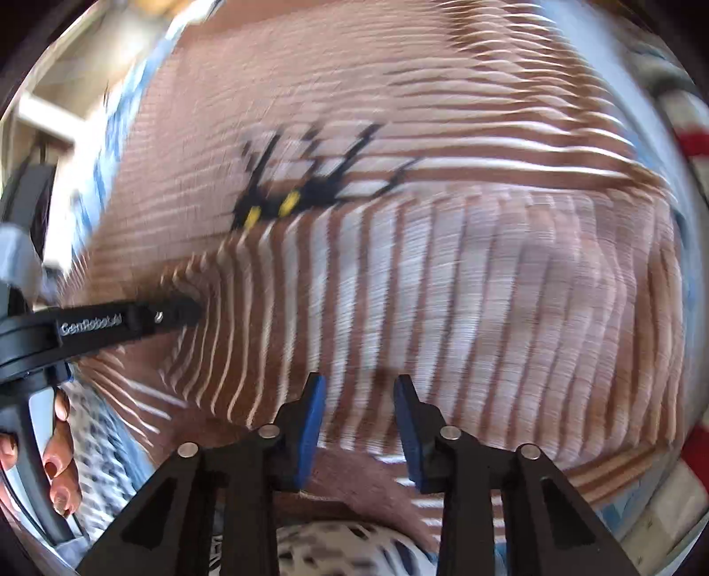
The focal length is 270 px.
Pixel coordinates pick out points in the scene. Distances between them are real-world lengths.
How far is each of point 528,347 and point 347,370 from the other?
87mm

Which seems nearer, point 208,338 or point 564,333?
point 564,333

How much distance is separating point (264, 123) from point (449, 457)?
22.4cm

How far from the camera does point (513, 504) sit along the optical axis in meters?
0.052

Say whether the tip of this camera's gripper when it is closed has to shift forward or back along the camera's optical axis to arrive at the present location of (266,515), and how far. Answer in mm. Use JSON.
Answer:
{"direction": "back", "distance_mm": 83}

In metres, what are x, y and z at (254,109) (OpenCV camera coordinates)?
(-0.081, -0.157, 0.166)

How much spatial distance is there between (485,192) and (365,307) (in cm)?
8.4

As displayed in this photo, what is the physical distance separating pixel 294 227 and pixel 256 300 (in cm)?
4.6

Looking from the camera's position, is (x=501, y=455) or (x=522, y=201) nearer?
(x=501, y=455)

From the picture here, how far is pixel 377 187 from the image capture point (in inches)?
5.38

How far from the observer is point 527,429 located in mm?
102

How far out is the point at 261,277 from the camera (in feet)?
0.483

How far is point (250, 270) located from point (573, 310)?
0.173 metres

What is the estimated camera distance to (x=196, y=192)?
0.174 metres

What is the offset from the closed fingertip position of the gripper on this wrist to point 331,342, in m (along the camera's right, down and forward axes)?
(-0.013, -0.018, 0.004)

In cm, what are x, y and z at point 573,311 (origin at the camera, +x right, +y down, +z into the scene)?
(10.3, 0.3, 9.9)

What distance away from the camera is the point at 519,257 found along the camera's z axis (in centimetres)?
10.9

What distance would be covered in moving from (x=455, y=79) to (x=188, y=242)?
0.218 m

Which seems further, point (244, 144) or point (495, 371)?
point (244, 144)

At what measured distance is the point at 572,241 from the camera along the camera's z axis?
0.099m

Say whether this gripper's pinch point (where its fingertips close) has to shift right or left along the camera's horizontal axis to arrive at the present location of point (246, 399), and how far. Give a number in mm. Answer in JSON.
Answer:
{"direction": "left", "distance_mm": 64}

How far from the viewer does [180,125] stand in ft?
0.629

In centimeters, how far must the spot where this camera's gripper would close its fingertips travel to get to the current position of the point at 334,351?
1.8

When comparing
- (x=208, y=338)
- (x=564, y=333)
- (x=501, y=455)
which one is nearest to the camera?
(x=501, y=455)

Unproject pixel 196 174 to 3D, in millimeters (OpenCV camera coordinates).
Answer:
(-129, -107, 176)

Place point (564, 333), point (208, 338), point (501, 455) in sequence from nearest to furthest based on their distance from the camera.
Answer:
point (501, 455) → point (564, 333) → point (208, 338)

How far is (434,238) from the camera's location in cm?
12.2
